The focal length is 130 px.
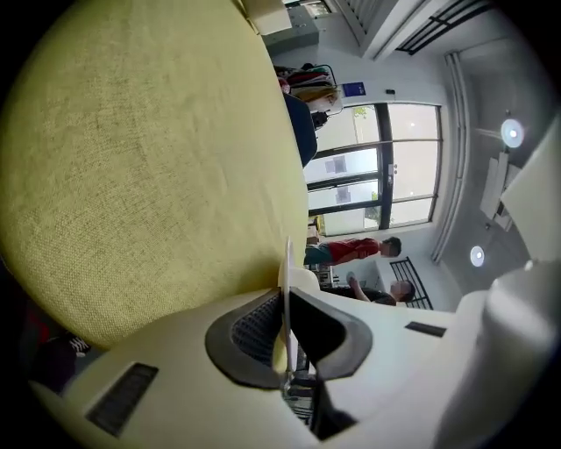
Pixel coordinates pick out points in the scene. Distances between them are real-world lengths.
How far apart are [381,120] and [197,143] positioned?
3858 mm

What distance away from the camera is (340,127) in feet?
8.227

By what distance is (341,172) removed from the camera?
10.043ft

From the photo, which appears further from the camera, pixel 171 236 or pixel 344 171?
pixel 344 171

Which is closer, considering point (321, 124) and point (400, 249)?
point (400, 249)

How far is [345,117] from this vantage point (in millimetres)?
2359

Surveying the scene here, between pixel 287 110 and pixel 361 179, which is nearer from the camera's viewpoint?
pixel 287 110

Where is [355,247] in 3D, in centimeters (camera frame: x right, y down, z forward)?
(78.4, 26.3, 130.0)

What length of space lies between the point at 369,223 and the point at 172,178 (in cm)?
452.2

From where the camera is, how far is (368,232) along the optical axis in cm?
367.3

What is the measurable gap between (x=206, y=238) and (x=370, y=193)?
400.7 cm

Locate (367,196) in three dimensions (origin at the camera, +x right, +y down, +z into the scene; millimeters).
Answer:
(2347, -721, 3232)

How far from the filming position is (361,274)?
432.4cm

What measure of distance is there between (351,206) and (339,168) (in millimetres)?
1105

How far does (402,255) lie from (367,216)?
2.069 m

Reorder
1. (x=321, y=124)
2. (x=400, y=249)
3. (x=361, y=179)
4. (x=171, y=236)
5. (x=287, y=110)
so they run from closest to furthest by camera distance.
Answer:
(x=171, y=236) < (x=287, y=110) < (x=400, y=249) < (x=321, y=124) < (x=361, y=179)

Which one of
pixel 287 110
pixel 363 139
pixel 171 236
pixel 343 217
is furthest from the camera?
pixel 343 217

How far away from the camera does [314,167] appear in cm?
313.8

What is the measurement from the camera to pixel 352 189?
127.10 inches

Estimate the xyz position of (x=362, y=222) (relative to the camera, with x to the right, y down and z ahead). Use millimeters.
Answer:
(2456, -25, 3689)

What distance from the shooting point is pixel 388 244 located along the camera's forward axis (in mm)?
1237

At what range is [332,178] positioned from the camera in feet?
10.470

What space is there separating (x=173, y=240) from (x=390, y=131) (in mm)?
3996
